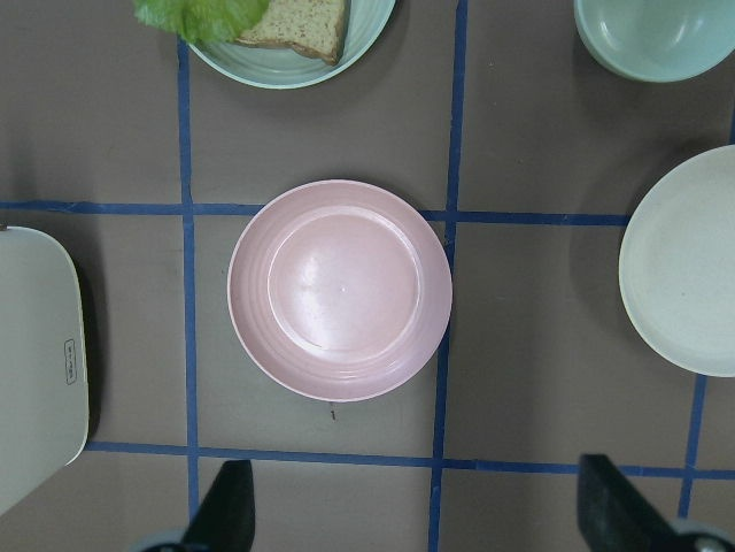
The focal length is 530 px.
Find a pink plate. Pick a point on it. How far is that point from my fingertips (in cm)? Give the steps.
Where the fingertips would meet: pixel (411, 469), depth: about 16.0 cm
Pink plate: pixel (338, 289), depth: about 49.8 cm
Forward = object depth - fingertip depth = 49.8 - 16.0 = 33.8 cm
Right of the fingertips: about -4.3 cm
Down from the fingertips: about -4.7 cm
Straight-line distance = sqrt(forward^2 + right^2 + down^2) = sqrt(33.8^2 + (-4.3)^2 + (-4.7)^2) = 34.4 cm
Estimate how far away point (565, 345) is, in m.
0.499
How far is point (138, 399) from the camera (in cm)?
52.6
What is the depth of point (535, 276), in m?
0.490
